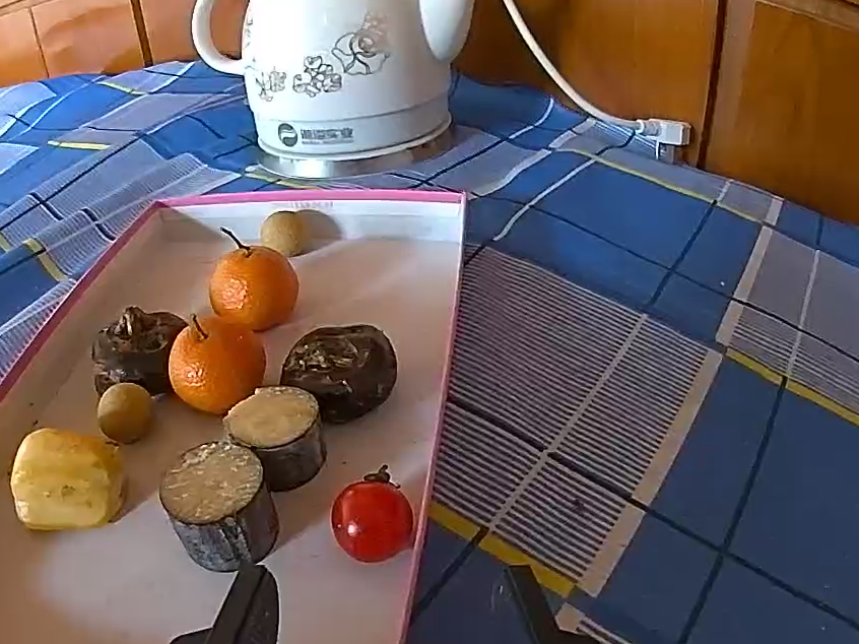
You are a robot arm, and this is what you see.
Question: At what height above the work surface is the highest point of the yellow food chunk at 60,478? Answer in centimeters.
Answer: ~3.2 cm.

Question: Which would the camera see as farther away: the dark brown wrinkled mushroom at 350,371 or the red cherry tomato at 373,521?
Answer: The dark brown wrinkled mushroom.

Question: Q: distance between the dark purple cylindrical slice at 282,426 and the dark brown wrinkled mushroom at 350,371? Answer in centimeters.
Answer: ~3.5 cm.

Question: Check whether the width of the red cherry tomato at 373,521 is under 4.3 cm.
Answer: Yes.

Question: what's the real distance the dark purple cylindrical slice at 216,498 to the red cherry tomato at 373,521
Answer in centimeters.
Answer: ~4.9 cm.

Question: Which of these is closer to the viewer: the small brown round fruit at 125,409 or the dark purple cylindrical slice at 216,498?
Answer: The dark purple cylindrical slice.

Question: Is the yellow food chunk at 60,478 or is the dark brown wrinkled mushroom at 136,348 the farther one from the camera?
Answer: The dark brown wrinkled mushroom.

